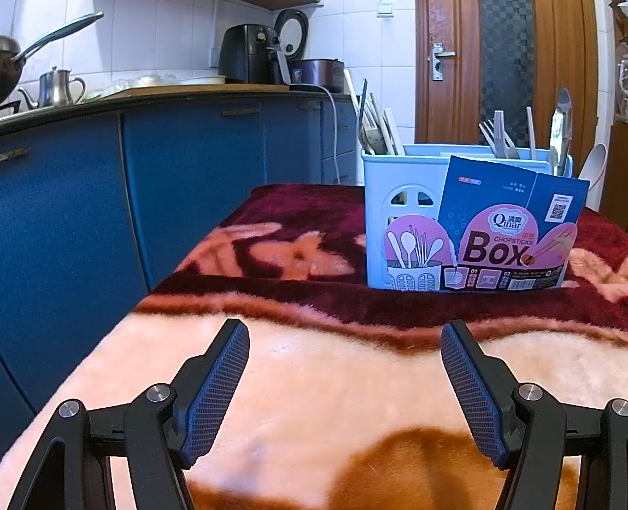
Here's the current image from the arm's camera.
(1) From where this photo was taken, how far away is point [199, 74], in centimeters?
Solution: 123.5 centimeters
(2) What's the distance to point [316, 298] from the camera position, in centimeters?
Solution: 25.8 centimeters
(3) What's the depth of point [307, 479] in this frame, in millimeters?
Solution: 125 millimeters
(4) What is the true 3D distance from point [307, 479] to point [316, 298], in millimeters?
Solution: 148 millimeters
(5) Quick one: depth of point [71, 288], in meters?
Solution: 0.512 meters
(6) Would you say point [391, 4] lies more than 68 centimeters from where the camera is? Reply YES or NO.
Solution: YES
